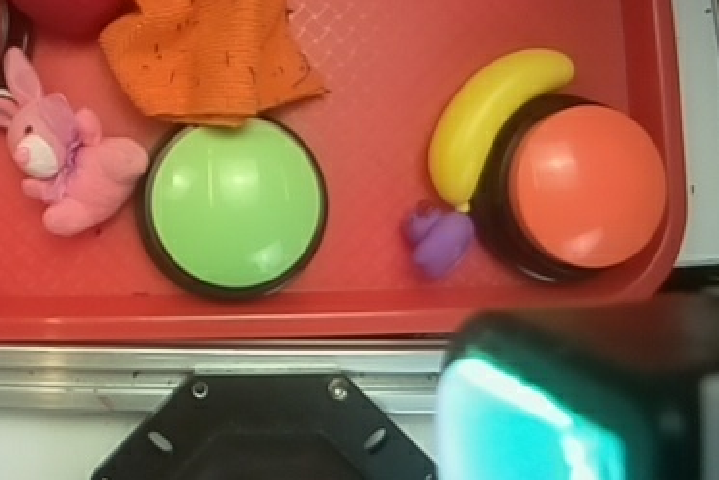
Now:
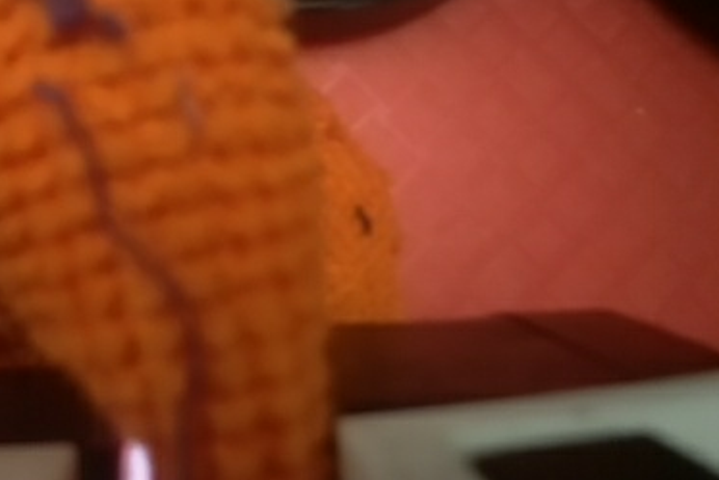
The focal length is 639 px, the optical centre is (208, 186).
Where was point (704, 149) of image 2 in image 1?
out of view
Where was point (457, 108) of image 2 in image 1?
out of view
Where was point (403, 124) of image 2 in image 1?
out of view
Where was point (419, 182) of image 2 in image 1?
out of view
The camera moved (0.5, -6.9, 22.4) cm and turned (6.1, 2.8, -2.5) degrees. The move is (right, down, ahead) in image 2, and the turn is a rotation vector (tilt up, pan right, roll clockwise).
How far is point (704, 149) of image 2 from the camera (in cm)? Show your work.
Same point in image 1: out of view, so can't triangulate
Depth by eye ≈ 8.5 cm
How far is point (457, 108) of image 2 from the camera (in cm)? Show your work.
Same point in image 1: out of view, so can't triangulate
Depth by eye ≈ 8.3 cm
